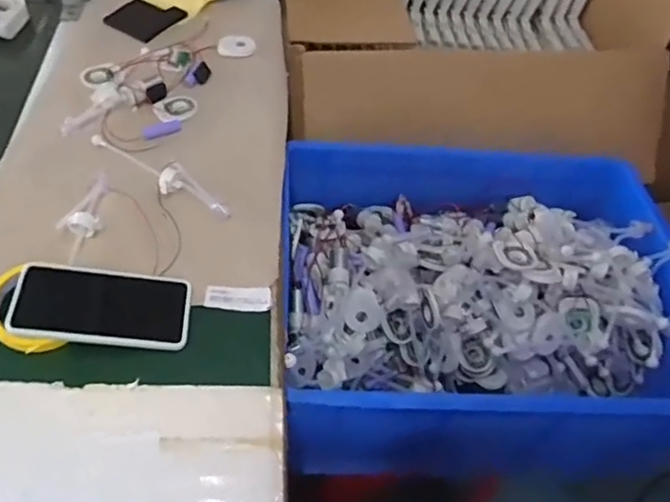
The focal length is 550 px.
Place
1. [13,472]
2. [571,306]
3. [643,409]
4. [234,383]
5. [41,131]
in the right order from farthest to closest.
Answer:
[571,306] > [41,131] > [643,409] > [234,383] > [13,472]

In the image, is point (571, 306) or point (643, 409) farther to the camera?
point (571, 306)

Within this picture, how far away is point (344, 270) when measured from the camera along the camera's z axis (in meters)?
0.70

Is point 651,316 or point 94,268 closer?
point 94,268

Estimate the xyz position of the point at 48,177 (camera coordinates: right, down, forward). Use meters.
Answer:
(-0.343, -0.088, 0.637)

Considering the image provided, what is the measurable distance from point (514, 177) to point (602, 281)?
0.645 ft

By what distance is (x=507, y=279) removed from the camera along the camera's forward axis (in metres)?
0.72

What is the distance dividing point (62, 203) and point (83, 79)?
0.23 m

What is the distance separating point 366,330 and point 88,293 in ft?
1.12

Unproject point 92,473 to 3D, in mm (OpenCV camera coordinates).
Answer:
(-206, 189, 447)

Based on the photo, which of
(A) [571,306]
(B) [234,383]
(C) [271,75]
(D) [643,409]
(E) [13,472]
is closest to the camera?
(E) [13,472]

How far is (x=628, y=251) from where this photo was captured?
0.75m

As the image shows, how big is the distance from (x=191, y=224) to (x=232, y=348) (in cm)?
16.9

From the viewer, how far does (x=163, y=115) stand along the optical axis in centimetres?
73.7

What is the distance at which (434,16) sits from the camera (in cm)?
128.5

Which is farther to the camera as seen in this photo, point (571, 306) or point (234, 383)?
point (571, 306)

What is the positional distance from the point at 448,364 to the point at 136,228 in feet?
1.42

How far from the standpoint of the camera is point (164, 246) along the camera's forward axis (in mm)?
606

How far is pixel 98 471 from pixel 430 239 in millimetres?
490

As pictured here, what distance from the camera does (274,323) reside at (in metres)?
0.57

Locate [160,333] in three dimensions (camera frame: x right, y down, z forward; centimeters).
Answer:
(-17.2, 8.1, 53.0)

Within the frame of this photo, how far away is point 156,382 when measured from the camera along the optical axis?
1.660 ft

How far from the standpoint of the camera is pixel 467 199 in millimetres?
871
